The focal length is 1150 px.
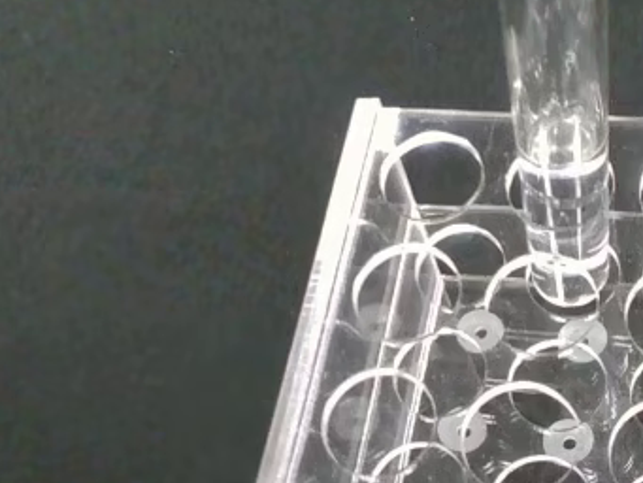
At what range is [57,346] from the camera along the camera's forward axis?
30.0 cm

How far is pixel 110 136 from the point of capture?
0.33 m

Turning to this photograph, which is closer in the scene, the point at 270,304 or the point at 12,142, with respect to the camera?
the point at 270,304

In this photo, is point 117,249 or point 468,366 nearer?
point 468,366

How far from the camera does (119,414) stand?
0.29m

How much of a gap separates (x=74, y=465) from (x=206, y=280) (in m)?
0.06

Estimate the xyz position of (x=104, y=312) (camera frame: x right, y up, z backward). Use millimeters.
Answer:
(-56, -18, -302)

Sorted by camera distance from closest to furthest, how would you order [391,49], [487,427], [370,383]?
1. [370,383]
2. [487,427]
3. [391,49]

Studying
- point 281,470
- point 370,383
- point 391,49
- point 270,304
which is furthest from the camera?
point 391,49

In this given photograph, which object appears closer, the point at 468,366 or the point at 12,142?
the point at 468,366

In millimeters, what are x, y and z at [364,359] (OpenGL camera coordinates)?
(8, -23, -219)

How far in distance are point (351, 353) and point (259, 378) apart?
7.4cm

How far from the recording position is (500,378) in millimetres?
259

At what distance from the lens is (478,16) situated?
32.1 cm

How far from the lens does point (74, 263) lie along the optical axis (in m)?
0.31

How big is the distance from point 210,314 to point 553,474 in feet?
0.32

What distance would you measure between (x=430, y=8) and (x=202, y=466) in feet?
0.47

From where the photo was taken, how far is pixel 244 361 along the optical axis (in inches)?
11.19

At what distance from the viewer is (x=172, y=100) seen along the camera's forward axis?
0.33 metres

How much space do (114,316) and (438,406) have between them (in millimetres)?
91

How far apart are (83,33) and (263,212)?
0.09m

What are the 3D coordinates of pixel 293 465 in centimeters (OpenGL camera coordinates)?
(-0.5, -3.7, -19.0)

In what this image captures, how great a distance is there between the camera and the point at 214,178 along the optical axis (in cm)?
31.5
